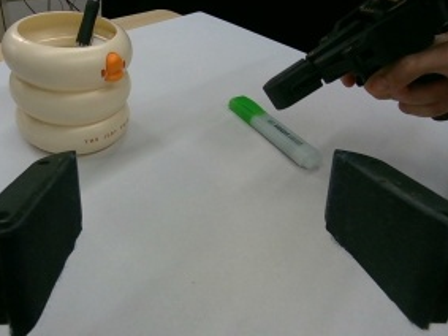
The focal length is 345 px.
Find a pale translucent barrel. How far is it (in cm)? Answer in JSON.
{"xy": [274, 130], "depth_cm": 35.2}
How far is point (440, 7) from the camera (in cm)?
22.1
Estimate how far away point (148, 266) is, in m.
0.229
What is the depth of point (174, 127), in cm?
36.0
